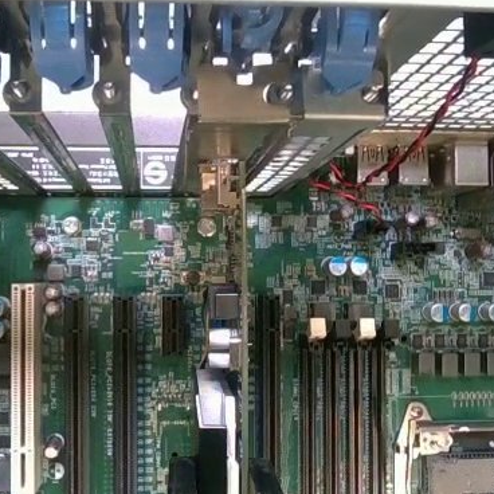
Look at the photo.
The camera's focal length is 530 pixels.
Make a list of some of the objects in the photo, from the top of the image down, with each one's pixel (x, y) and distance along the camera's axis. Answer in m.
blue plastic clip: [156, 31], 0.106 m
blue plastic clip: [59, 31], 0.105 m
blue plastic clip: [347, 39], 0.109 m
cylindrical capacitor: [334, 266], 0.230 m
cylindrical capacitor: [432, 312], 0.235 m
cylindrical capacitor: [459, 312], 0.234 m
cylindrical capacitor: [54, 443], 0.223 m

